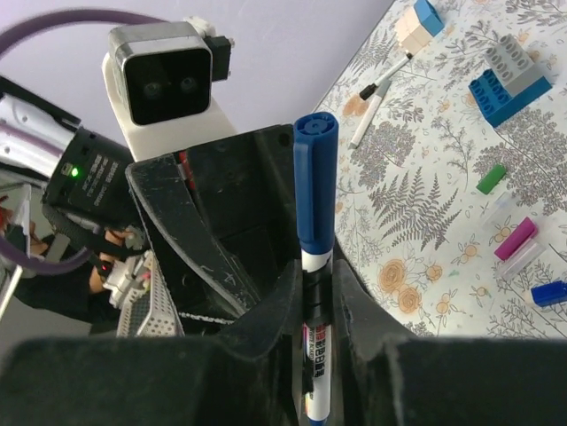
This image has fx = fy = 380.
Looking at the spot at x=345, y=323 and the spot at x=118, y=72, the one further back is the spot at x=118, y=72.
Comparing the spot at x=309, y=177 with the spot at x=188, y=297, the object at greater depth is the spot at x=188, y=297.
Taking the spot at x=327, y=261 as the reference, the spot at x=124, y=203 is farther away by 13.7 cm.
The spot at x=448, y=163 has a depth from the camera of 42.3 cm.
